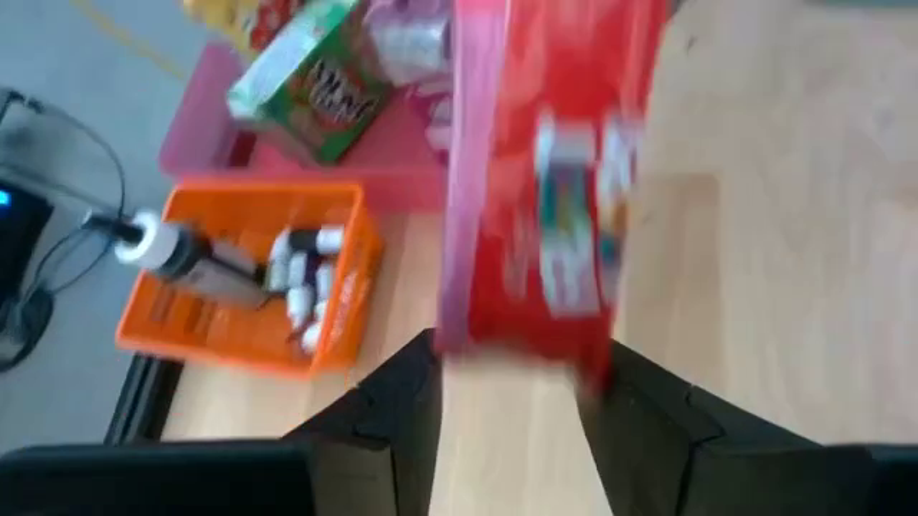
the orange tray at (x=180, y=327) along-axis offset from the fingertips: 6.9 inches
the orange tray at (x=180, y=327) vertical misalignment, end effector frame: Down: 3.5 inches
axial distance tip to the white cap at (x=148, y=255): 5.6 inches
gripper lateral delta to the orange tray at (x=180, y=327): Left: 7.8 inches
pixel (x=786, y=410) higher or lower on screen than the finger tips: Lower
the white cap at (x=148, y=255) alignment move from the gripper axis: Left: 7.2 inches, down: 1.1 inches
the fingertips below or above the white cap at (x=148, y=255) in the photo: Below
